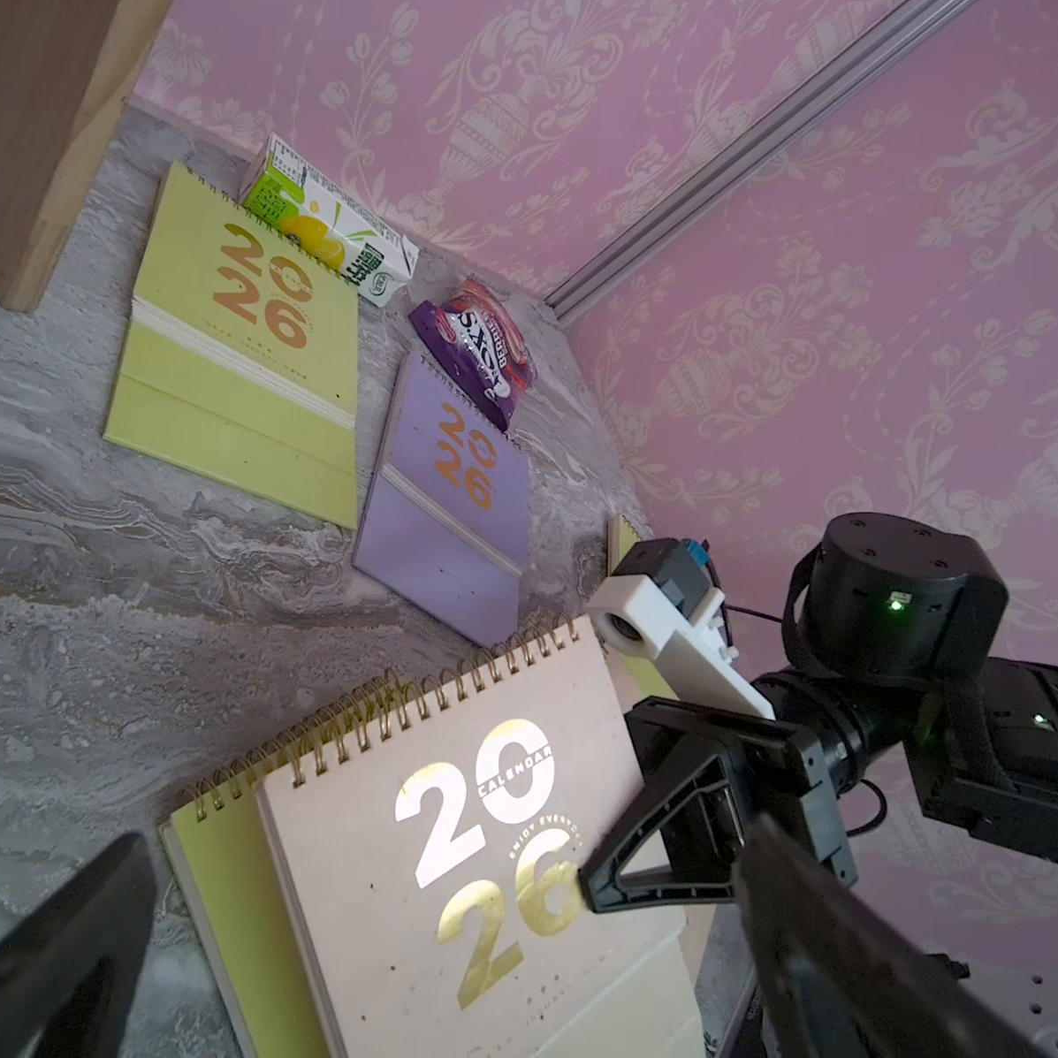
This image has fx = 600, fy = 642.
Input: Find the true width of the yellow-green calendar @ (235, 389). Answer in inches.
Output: About 5.7 in.
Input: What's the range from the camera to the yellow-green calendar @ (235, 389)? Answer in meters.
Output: Close to 0.357 m.
